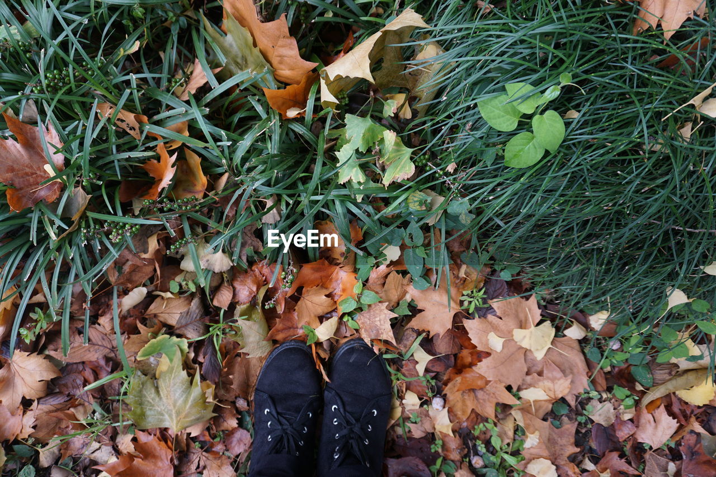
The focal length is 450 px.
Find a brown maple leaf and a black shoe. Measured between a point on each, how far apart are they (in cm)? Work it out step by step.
Brown maple leaf: at (435, 307), depth ≈ 65.3 cm
Black shoe: at (355, 412), depth ≈ 71.2 cm
Offset in the image plane ≈ 21.1 cm
Depth offset = 71.2 - 65.3 = 5.9 cm
Distance = √(offset in the image plane² + depth offset²) = √(21.1² + 5.9²) = 21.9 cm
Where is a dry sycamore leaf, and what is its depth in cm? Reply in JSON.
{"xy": [366, 57], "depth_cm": 52.1}
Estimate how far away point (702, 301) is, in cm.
59.7
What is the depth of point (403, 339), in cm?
68.2
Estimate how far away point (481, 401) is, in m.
0.661
